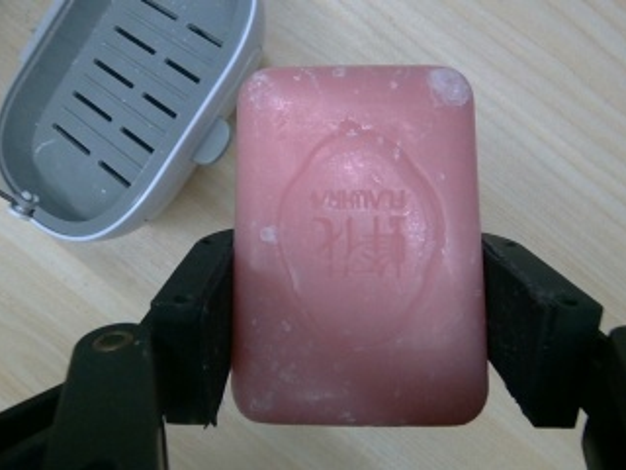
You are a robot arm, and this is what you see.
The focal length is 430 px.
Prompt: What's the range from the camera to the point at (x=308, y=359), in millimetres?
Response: 84

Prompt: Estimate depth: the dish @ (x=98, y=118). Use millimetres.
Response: 179

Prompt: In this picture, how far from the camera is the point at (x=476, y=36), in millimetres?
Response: 201

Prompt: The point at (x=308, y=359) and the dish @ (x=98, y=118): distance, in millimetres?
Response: 149

